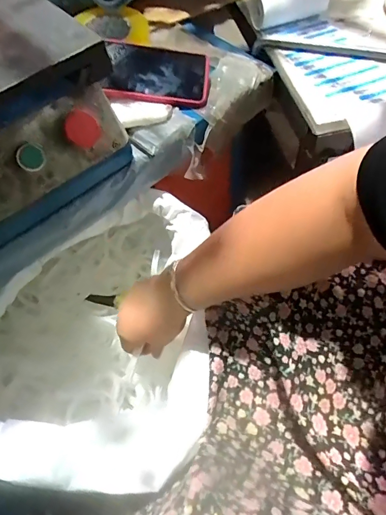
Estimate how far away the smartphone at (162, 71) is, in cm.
55.6
